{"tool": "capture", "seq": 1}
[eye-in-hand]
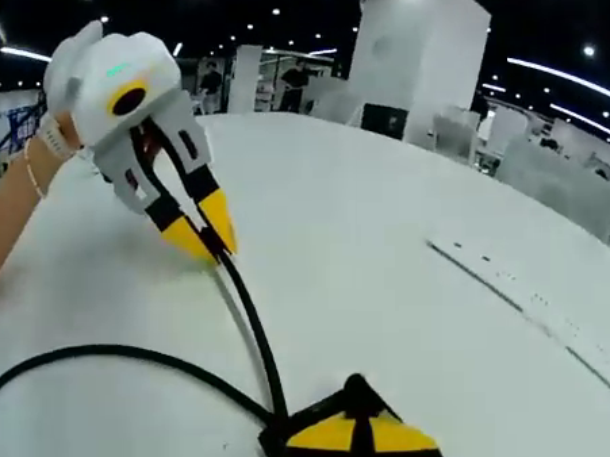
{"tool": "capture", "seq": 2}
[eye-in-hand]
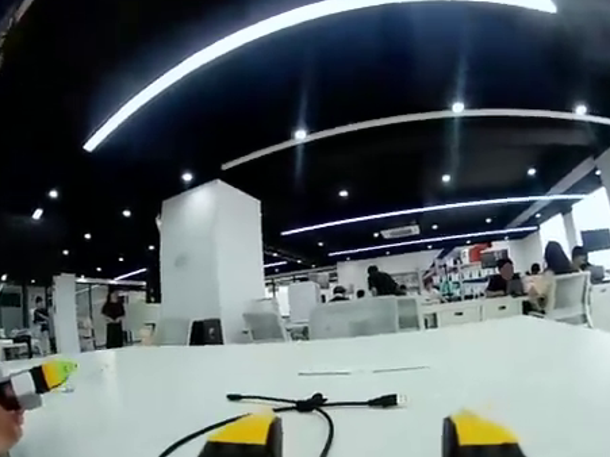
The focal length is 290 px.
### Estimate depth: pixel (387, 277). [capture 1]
21.9 cm

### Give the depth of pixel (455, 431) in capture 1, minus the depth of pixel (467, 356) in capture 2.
-39.2 cm

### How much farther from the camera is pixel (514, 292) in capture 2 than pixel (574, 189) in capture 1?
184.9 cm

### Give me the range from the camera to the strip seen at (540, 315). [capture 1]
17.8 cm

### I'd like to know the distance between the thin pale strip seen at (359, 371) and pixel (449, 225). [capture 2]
556.8 cm

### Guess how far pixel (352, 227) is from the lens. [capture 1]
29.7 cm

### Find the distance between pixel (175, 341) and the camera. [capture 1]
14.9 cm

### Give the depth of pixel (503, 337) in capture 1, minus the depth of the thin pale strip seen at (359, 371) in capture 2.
-37.8 cm

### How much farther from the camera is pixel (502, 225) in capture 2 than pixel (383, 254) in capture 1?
483.5 cm

